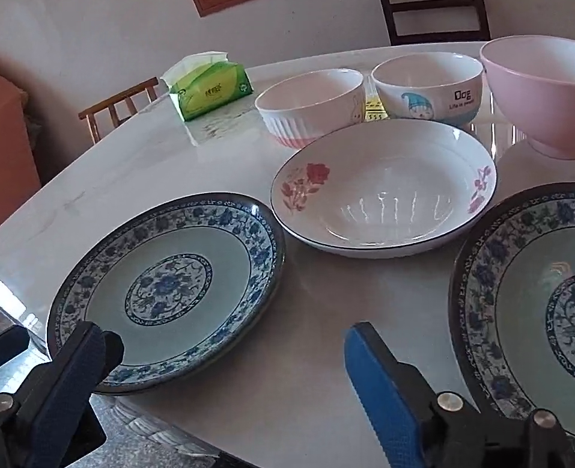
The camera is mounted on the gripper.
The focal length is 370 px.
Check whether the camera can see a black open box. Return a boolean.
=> false
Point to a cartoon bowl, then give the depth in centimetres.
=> (430, 90), 27 centimetres
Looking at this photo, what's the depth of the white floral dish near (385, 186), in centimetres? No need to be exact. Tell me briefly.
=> Looks like 29 centimetres.
